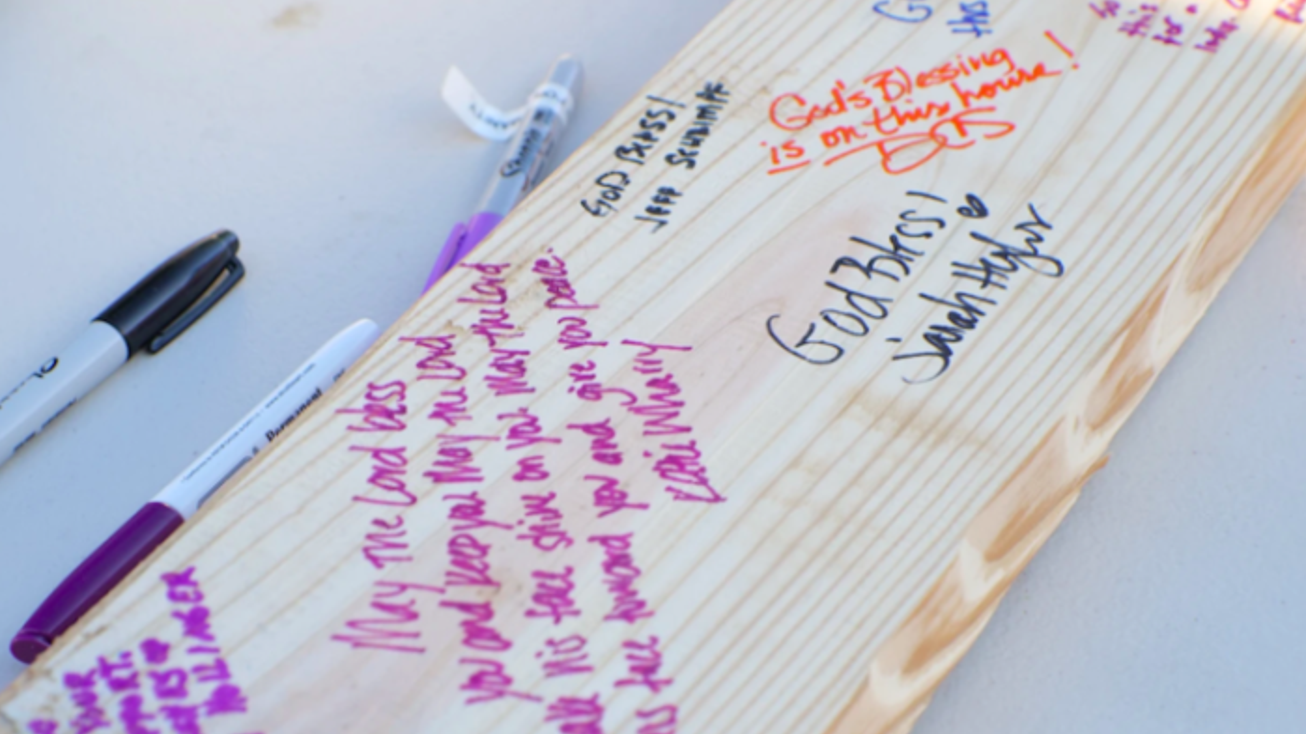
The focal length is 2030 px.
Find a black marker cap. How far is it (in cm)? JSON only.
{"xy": [176, 294], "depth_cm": 55.2}
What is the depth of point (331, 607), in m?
0.415
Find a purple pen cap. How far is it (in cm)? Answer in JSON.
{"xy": [96, 579], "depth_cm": 48.4}
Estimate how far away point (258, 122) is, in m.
0.621
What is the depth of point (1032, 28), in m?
0.553
